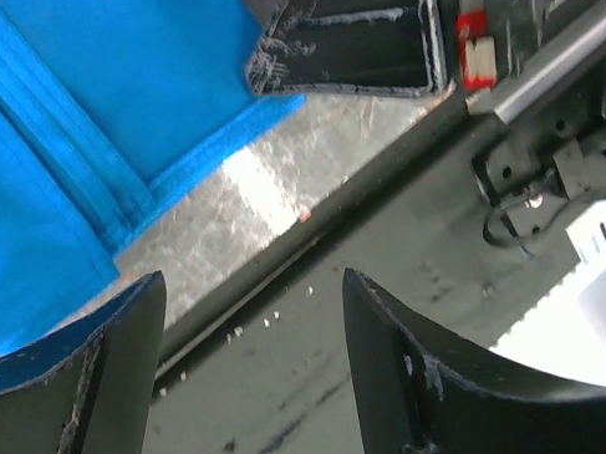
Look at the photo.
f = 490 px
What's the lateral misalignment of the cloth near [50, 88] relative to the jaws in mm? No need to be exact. 76 mm to the left
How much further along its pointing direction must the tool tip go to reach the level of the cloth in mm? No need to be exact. 73 mm
